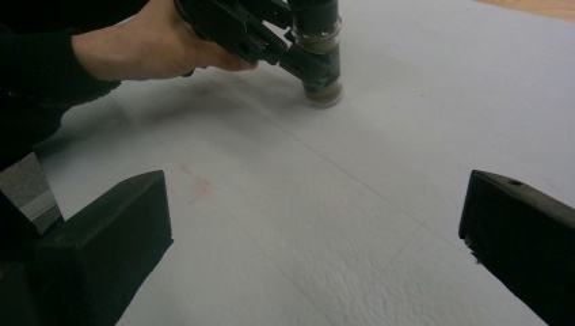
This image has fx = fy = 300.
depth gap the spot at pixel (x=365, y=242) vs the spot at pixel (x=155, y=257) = 12.9 centimeters.
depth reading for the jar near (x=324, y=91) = 28.0 centimeters.
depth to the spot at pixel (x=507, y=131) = 24.5 centimeters.
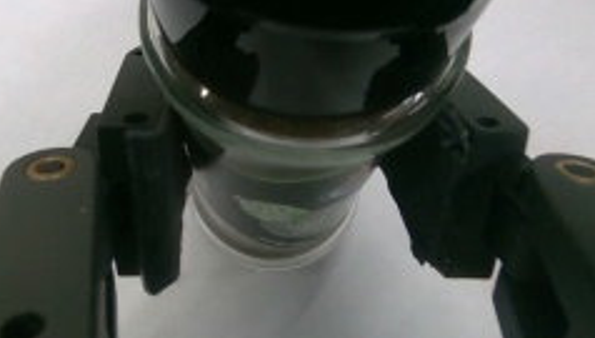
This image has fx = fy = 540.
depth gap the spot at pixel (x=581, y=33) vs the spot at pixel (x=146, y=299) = 3.6 centimeters.
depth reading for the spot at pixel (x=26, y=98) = 16.4 centimeters.
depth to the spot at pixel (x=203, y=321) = 14.1 centimeters.
